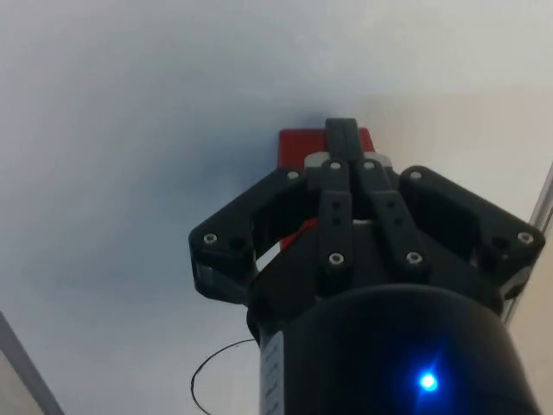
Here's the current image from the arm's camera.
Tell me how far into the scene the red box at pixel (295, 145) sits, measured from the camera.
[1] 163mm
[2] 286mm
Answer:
[2]
